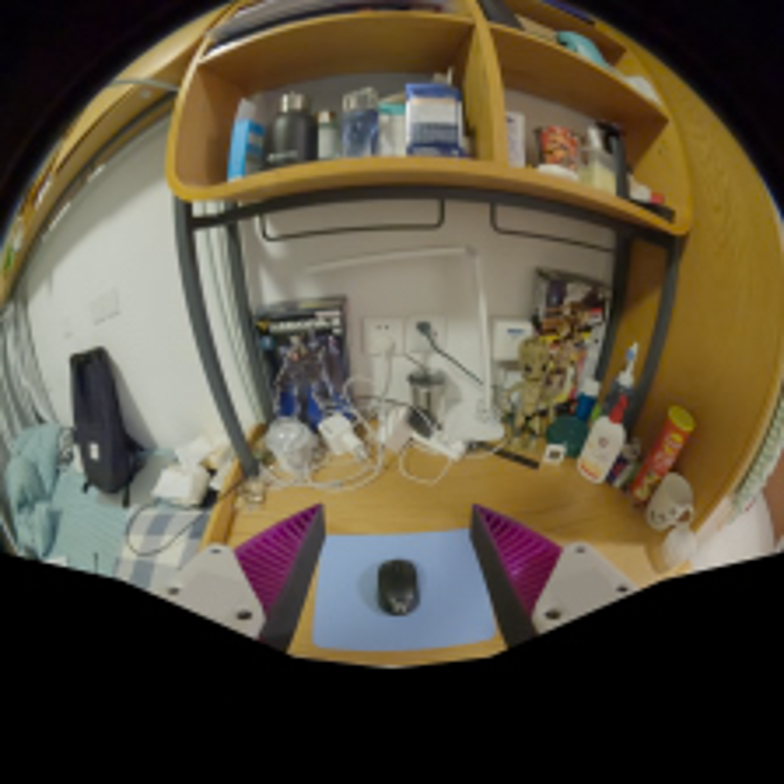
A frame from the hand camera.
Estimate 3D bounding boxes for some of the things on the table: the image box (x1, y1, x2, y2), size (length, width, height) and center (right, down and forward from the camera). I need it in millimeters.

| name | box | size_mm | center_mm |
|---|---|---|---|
| white power strip | [413, 430, 466, 462] | [112, 33, 38] | [99, 121, 636] |
| white power adapter | [378, 406, 413, 452] | [81, 31, 96] | [5, 89, 639] |
| white power adapter | [318, 413, 364, 458] | [104, 59, 61] | [-108, 108, 650] |

